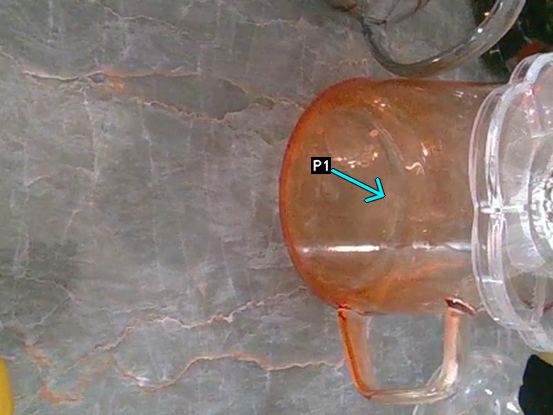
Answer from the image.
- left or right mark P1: right
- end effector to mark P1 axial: 88 millimetres
